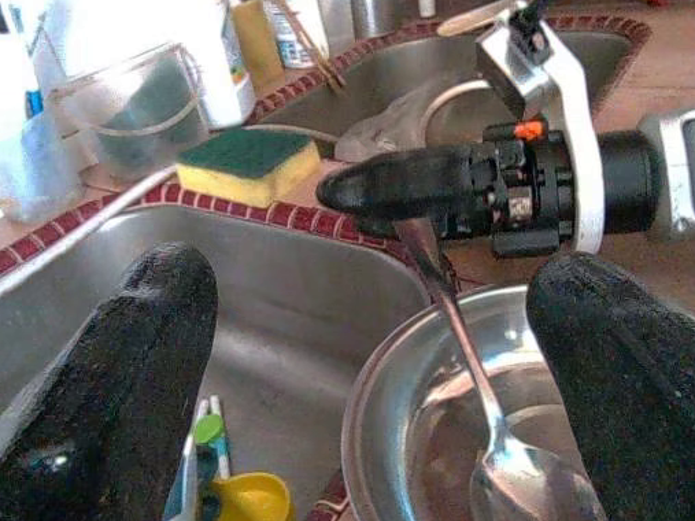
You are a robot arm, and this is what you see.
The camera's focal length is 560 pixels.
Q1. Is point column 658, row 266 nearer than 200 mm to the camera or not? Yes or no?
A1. no

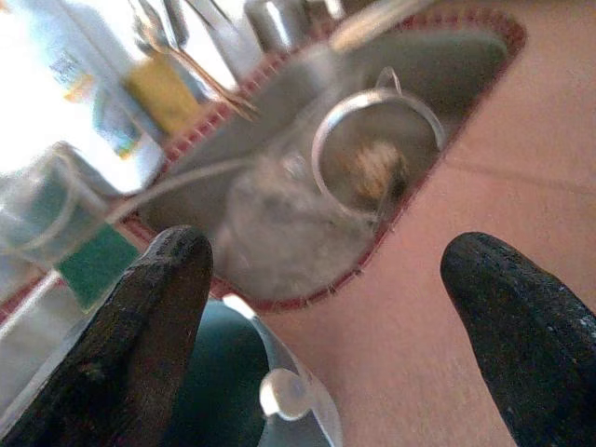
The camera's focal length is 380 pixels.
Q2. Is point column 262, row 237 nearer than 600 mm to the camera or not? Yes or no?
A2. yes

